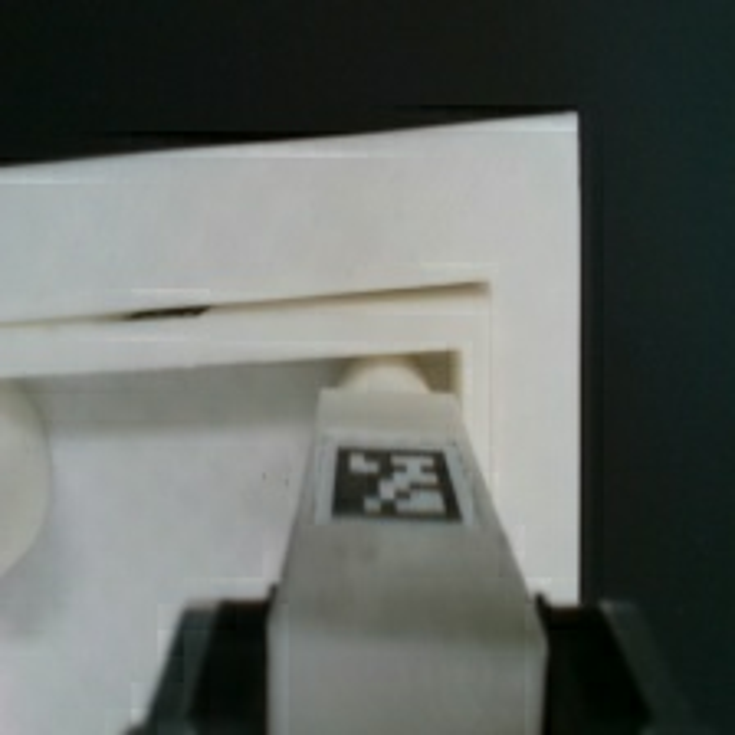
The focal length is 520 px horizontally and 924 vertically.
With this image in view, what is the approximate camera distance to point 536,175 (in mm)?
115

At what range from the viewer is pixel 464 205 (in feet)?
0.381

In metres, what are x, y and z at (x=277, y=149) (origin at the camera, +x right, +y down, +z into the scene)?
(-0.021, -0.027, 0.116)

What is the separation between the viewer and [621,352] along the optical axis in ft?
0.485

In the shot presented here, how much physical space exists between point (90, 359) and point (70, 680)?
7.1 cm

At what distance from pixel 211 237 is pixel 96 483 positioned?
6.6 cm

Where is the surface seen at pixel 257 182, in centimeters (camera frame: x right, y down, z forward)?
(-2.6, -2.3, 11.6)

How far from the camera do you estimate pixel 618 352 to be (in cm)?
14.8

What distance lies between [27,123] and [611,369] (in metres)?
0.168

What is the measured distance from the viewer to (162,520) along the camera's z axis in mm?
152

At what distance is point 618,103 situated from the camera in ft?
0.464

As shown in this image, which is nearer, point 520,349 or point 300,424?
point 520,349

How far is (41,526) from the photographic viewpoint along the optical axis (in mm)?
150

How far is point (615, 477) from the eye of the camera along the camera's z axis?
0.151m

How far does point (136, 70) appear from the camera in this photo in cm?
14.2

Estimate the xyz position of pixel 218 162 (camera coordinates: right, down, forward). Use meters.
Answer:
(-0.035, -0.025, 0.116)

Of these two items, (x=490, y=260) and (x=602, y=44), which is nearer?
(x=490, y=260)

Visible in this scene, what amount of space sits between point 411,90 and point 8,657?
154 millimetres

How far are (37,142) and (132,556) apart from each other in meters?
0.071
